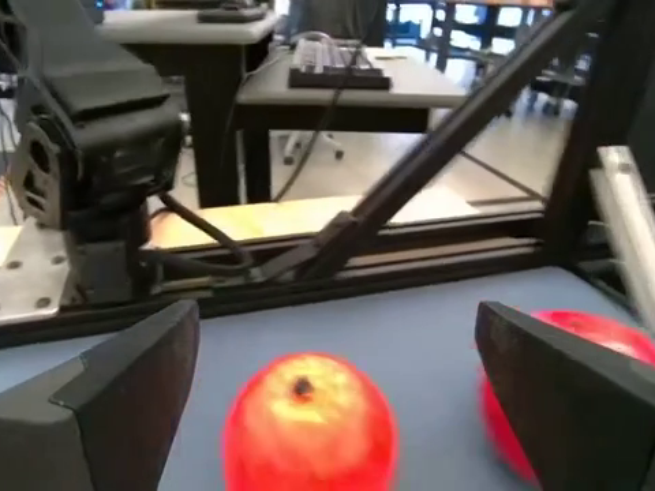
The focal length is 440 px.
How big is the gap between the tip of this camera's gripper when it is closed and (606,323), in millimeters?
163

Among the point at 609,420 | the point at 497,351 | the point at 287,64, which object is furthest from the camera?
the point at 287,64

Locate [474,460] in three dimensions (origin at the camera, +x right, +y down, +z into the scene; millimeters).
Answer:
(73, 108, 225)

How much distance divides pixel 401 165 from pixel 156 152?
6.39 inches

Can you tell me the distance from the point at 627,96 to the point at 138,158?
33.4 centimetres

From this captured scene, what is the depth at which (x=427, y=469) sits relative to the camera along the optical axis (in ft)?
0.717

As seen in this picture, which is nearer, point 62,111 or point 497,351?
point 497,351

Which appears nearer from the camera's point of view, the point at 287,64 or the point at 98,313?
the point at 98,313

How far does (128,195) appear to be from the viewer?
0.859ft

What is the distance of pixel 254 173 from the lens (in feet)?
2.578

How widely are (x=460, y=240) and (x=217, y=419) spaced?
0.268m

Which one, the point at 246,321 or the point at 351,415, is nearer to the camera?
the point at 351,415

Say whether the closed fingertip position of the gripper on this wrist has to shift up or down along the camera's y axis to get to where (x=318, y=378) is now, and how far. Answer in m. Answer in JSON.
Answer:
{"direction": "down", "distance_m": 0.033}

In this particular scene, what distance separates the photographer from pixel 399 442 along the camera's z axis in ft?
0.758

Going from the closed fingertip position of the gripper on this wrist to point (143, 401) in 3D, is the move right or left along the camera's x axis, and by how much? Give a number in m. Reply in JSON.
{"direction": "left", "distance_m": 0.035}

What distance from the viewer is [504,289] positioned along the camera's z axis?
358 millimetres

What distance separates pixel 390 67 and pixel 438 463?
0.750m

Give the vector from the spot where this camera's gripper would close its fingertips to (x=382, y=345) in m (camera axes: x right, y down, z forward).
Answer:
(0.034, 0.046, 0.184)

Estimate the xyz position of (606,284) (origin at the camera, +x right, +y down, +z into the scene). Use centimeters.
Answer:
(22.4, 3.1, 37.1)

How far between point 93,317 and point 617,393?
0.290m

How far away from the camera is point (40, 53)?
9.04 inches

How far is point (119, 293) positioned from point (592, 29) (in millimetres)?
356

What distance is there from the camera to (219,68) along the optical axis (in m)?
0.649

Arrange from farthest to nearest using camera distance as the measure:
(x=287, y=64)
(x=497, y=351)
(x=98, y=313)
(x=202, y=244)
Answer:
1. (x=287, y=64)
2. (x=202, y=244)
3. (x=98, y=313)
4. (x=497, y=351)

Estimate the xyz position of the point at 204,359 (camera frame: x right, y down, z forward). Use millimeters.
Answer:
(-78, 72, 273)

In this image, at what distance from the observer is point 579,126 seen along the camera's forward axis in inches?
13.44

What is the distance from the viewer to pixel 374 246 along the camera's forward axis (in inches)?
15.18
